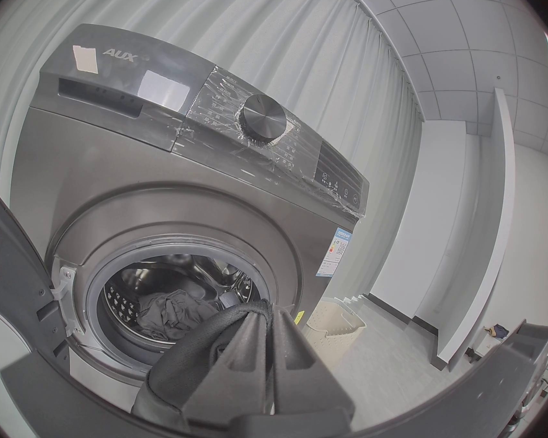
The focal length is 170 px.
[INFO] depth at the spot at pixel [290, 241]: 28.0 centimeters
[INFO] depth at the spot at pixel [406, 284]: 174.3 centimeters
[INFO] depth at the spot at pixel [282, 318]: 7.5 centimeters
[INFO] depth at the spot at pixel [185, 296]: 40.8 centimeters
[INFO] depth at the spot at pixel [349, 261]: 148.1 centimeters
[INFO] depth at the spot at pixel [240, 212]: 22.5 centimeters
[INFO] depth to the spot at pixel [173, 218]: 18.5 centimeters
